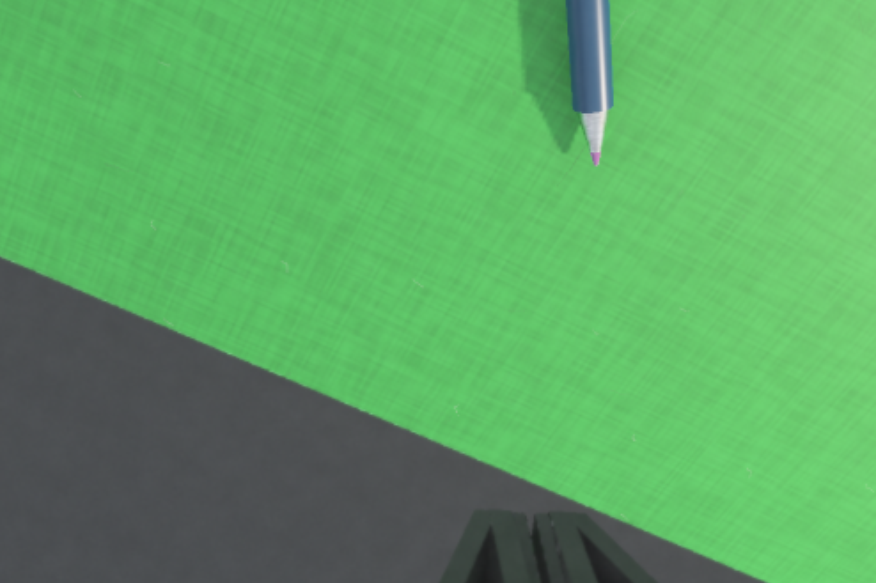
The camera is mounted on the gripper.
left or right of the gripper, the spot at pixel (105, 77)?
left
I need to line up with the spot at pixel (325, 323). How far sideways?
left 3.2 centimeters
Forward distance along the tool axis, fingertips to the spot at pixel (105, 77)?
16.9 centimeters
